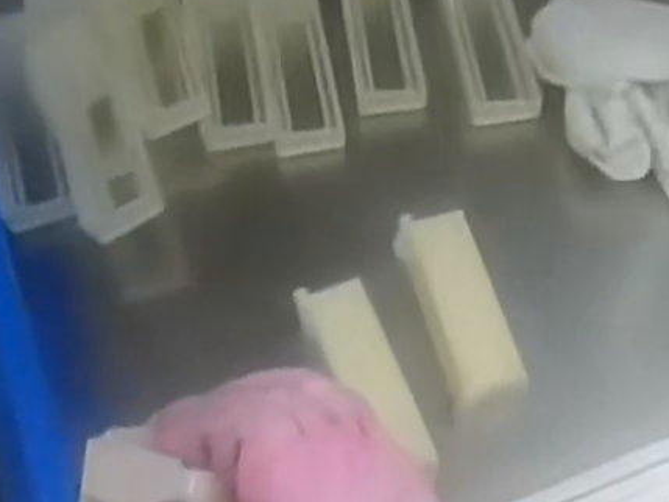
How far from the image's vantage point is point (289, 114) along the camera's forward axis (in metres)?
0.692

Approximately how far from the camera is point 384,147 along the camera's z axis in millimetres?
700

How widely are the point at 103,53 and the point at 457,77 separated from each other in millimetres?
261

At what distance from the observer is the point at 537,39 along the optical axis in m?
0.684

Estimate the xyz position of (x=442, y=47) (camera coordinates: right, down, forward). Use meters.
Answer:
(0.082, -0.156, 0.715)

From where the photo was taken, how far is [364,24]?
71.7 centimetres

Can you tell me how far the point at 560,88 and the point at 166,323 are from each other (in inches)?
13.45

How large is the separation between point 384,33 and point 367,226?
0.491 ft

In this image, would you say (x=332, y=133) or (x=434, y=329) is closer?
(x=434, y=329)

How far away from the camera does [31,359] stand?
0.589 metres

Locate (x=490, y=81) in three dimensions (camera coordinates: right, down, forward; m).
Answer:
(0.118, -0.128, 0.706)

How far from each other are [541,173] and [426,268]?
15.4 cm

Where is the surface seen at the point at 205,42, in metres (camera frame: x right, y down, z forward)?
(-0.096, -0.155, 0.698)

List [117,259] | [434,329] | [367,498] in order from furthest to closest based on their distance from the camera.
[117,259] → [434,329] → [367,498]

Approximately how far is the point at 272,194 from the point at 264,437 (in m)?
0.511

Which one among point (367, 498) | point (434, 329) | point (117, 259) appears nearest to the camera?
point (367, 498)

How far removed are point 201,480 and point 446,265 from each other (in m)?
0.339

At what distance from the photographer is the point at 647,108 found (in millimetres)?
631

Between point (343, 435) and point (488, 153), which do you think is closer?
point (343, 435)

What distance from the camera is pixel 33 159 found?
28.45 inches

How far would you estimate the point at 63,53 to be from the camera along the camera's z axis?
0.672 m

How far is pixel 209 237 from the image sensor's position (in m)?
0.738

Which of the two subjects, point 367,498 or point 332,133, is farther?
point 332,133
